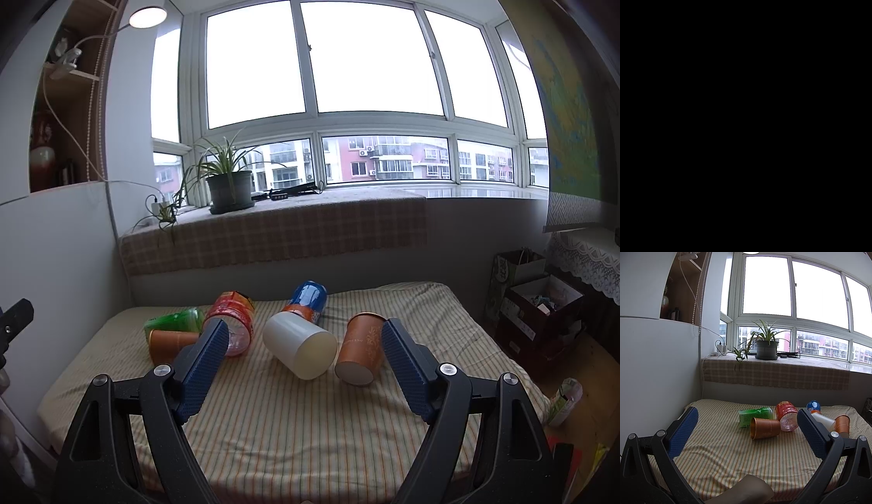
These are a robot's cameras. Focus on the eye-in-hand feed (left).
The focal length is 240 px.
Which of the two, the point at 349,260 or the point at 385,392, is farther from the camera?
the point at 349,260

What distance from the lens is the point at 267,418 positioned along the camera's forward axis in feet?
0.78

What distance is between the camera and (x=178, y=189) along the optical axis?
1.12 meters

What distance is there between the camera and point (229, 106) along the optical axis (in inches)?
44.50

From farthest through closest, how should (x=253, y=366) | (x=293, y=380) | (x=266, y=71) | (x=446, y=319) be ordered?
1. (x=266, y=71)
2. (x=446, y=319)
3. (x=253, y=366)
4. (x=293, y=380)

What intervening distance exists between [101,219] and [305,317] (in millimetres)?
675

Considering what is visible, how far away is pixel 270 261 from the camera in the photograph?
61.0 cm

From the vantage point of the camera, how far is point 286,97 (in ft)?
3.69

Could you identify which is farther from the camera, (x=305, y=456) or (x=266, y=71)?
(x=266, y=71)

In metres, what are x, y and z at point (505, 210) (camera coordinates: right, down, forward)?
(0.654, -0.152, 0.563)

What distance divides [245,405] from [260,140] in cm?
126.1

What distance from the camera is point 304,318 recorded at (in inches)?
13.92

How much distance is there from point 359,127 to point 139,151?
3.609 ft

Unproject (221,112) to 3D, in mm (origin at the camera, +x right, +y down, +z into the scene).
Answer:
(-486, -843, 1138)

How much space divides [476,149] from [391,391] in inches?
65.23

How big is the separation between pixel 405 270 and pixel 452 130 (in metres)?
1.18

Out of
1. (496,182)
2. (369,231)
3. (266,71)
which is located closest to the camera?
(369,231)

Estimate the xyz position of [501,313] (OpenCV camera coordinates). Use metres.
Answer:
(0.586, 0.167, 0.525)

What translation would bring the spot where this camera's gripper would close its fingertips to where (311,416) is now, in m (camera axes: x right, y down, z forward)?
(0.005, 0.150, 0.107)

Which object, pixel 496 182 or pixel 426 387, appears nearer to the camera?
pixel 426 387

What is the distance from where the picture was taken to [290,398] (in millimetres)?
266

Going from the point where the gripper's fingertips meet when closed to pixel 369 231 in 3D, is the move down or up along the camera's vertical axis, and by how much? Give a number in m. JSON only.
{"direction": "up", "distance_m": 0.101}

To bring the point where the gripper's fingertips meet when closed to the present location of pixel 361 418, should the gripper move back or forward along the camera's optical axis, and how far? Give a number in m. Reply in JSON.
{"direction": "forward", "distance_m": 0.094}

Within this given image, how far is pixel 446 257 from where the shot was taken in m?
0.61

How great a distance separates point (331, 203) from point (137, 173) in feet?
2.34

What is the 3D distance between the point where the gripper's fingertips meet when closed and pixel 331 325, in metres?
0.30

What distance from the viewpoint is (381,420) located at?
21.4cm
